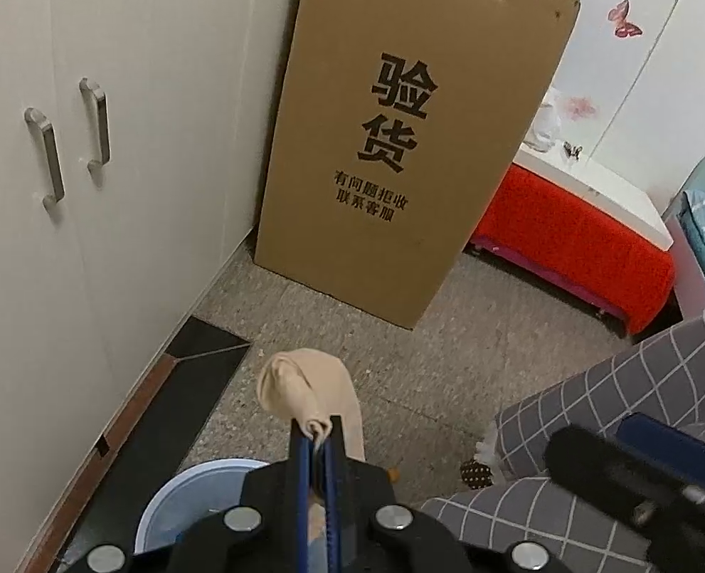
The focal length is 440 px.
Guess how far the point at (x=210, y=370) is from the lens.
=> Roughly 85.2 cm
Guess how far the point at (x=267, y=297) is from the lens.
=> Roughly 101.9 cm
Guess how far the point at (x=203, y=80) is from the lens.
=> Roughly 52.7 cm
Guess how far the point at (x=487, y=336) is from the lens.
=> Roughly 113.1 cm
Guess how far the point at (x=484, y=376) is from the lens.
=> Roughly 104.0 cm
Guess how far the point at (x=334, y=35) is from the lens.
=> Roughly 66.1 cm
